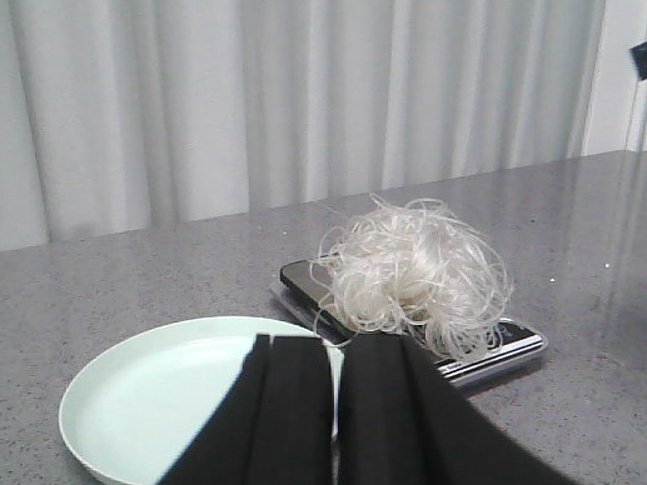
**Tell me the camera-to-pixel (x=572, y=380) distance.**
Approximately 444 mm

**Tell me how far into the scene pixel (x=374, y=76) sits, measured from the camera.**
Approximately 864 mm

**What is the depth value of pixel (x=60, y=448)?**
Approximately 379 mm

